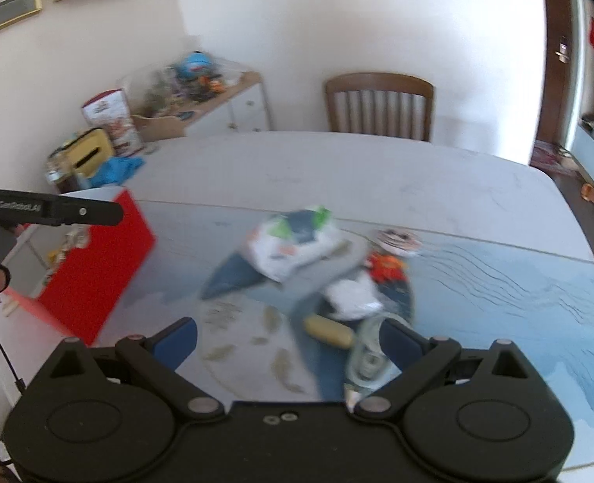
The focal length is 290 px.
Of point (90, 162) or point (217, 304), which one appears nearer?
point (217, 304)

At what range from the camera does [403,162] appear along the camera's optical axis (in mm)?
503

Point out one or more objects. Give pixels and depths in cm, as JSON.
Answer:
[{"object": "yellow-lidded container", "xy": [89, 157], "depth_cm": 66.7}, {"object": "orange toy", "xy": [386, 266], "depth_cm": 31.5}, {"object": "white plastic bag", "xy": [292, 245], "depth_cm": 33.2}, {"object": "blue placemat", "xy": [492, 284], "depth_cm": 28.7}, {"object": "white wad", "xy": [351, 295], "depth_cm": 28.9}, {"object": "sideboard", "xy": [204, 107], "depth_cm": 95.2}]

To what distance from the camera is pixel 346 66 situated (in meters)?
1.068

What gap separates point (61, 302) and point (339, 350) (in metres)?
0.321

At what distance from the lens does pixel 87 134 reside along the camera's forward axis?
63.9cm

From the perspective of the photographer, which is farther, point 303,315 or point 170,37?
point 170,37

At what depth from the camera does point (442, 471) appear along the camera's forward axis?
0.112 feet

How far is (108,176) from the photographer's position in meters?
0.656

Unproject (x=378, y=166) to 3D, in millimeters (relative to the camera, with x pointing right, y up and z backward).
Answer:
(147, 136, -502)

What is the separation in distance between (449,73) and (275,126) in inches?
33.90

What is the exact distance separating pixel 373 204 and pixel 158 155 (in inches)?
24.55

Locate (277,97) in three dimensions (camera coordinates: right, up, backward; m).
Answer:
(-0.088, 0.684, -1.263)

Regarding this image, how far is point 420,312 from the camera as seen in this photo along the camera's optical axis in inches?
11.09

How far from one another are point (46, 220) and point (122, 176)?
0.617m

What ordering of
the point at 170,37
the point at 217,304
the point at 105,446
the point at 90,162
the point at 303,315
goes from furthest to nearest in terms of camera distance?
the point at 170,37, the point at 90,162, the point at 217,304, the point at 303,315, the point at 105,446

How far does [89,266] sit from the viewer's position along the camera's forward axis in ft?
0.990

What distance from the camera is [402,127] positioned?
1.114 metres
